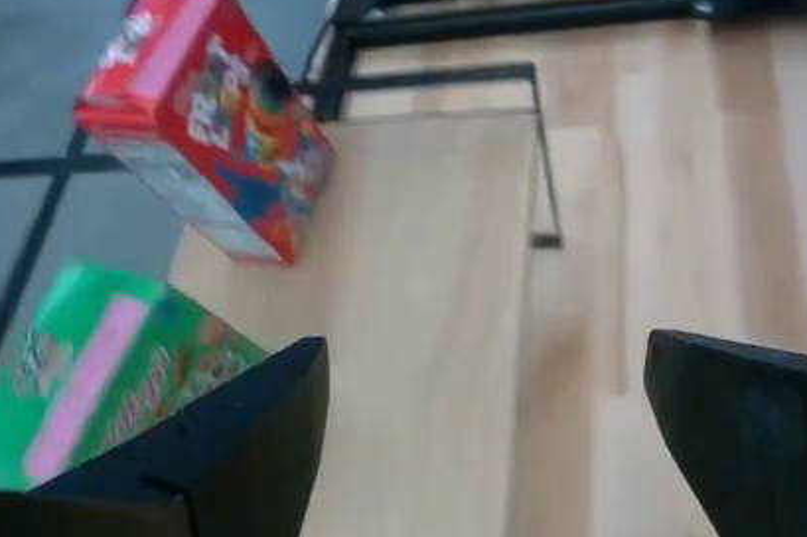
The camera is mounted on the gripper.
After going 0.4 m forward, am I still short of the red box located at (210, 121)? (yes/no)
No.

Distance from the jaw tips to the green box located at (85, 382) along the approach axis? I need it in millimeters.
Approximately 67 mm.

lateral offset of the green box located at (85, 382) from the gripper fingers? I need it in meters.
Left by 0.111 m.

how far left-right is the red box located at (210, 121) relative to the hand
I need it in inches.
Left by 4.0 in.

